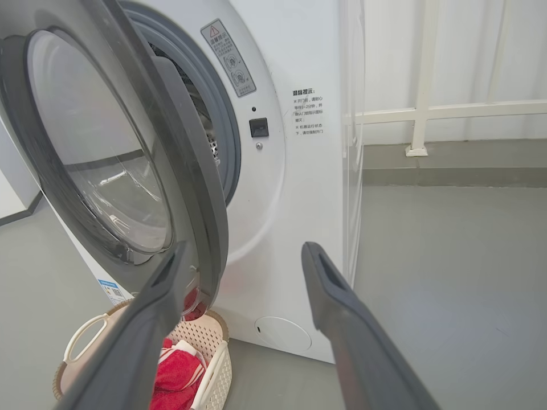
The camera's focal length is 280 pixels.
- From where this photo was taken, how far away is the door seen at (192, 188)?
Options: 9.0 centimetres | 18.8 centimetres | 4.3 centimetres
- 18.8 centimetres
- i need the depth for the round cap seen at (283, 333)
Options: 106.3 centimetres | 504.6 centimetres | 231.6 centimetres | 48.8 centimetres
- 48.8 centimetres
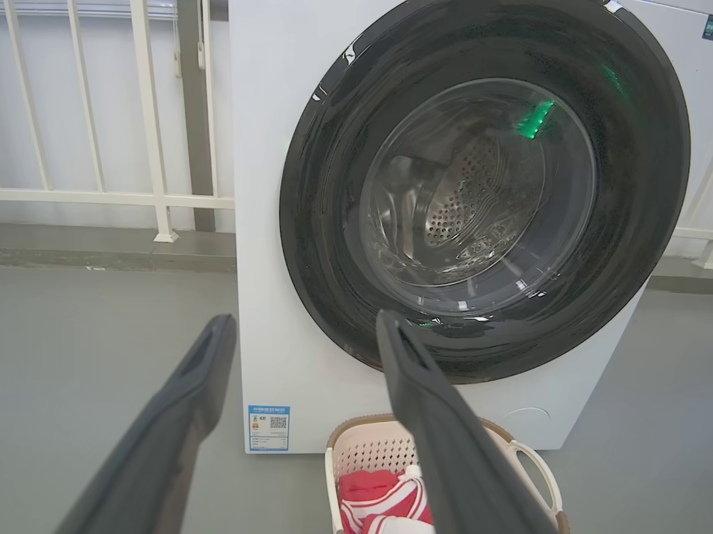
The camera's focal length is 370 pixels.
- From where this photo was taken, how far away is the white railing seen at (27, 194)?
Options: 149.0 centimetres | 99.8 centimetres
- 99.8 centimetres
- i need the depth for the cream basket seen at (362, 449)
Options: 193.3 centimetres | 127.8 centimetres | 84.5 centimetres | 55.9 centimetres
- 55.9 centimetres
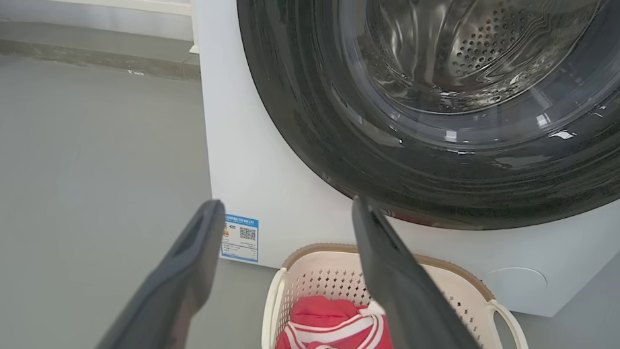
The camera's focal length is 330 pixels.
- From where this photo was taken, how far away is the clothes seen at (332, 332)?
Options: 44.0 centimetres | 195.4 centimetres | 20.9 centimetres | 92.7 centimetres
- 44.0 centimetres
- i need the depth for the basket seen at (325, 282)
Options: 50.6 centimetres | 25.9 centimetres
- 50.6 centimetres
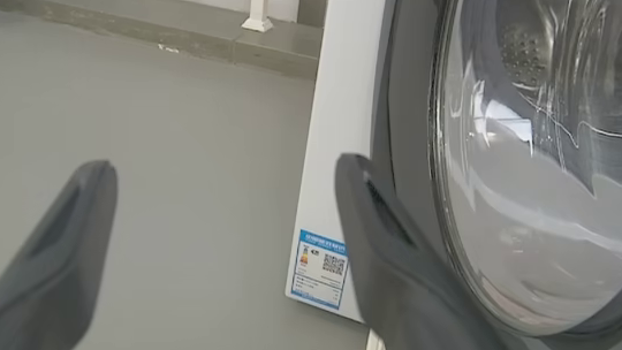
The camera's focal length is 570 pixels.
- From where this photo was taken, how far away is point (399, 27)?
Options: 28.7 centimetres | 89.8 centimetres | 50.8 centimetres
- 50.8 centimetres
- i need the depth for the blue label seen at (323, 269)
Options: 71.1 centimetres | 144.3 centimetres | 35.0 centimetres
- 71.1 centimetres
